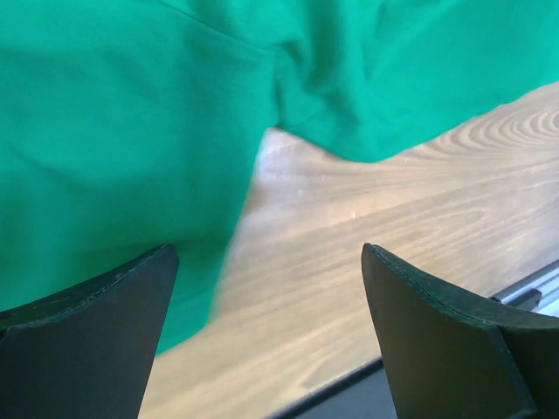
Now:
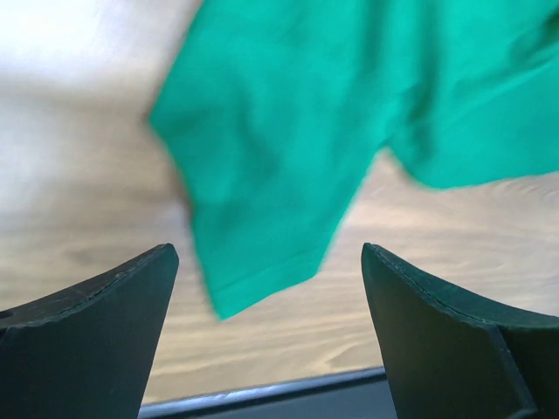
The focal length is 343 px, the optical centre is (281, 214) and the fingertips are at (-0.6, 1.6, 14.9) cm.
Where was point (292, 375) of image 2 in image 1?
[262, 414]
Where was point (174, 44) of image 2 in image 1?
out of view
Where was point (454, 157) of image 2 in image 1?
[394, 115]
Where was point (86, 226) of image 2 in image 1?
out of view
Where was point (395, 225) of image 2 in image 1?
[338, 221]
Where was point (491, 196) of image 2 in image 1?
[457, 145]
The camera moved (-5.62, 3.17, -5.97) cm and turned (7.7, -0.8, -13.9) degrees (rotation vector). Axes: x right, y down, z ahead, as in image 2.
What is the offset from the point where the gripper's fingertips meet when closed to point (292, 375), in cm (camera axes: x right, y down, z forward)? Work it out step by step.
Same point in image 1: (262, 414)
Lens distortion: small
Corrected for the turn = (262, 414) rotated by (-7.7, 0.8, 13.9) degrees = (207, 469)
Shift in y = 469 - 375 = 94 px
Pixels from centre = 469 - 214 = 255 px
Depth = (focal length * move down - pixels from centre * move ahead) / shift = (343 * 3.17 - 255 * (-5.97)) / 94 = (1087.31 - (-1522.35)) / 94 = 2609.66 / 94 = 27.8 cm
Right of the camera ~ 0.8 cm
Down from the camera ~ 13.2 cm
From the fingertips = (right, down, depth) - fingertips = (0.8, 13.2, 27.8) - (-0.6, 1.6, 14.9) = (1.4, 11.6, 12.9) cm
Would the fingertips close on that exact spot? no
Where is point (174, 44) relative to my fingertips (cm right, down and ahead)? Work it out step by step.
Same point in image 1: out of view, so can't triangulate
Depth by eye ~ 16.1 cm
Right of the camera = (x - centre x) * depth / focal length = (174 - 281) * 16.1 / 343 = -5.0 cm
Down from the camera = (y - centre y) * depth / focal length = (44 - 214) * 16.1 / 343 = -8.0 cm
From the fingertips = (right, down, depth) - fingertips = (-5.0, -8.0, 16.1) - (-0.6, 1.6, 14.9) = (-4.4, -9.6, 1.2) cm
Would the fingertips close on that exact spot? no
